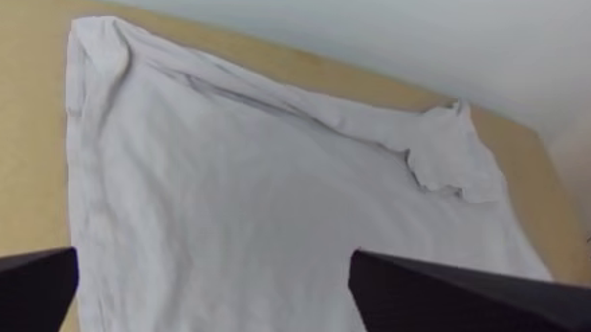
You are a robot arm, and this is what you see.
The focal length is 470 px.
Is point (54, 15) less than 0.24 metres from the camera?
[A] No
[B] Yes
A
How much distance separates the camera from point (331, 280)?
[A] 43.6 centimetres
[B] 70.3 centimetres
A
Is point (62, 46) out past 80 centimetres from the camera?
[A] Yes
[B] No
B
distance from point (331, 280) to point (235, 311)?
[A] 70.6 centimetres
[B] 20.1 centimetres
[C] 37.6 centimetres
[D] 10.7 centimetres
D
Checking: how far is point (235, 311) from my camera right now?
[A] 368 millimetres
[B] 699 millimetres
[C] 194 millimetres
A
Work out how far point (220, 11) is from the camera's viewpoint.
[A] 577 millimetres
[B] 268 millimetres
A
